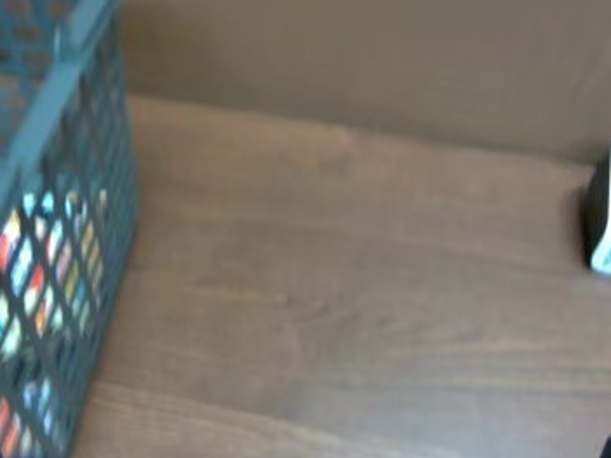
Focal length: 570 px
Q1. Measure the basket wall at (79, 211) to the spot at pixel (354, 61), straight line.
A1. ~39.5 cm.

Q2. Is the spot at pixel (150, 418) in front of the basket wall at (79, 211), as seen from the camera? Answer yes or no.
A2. No.

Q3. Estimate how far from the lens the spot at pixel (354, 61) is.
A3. ~65.7 cm.

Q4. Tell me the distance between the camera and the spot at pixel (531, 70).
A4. ~61.7 cm.

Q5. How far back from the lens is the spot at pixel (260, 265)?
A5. ~56.3 cm.

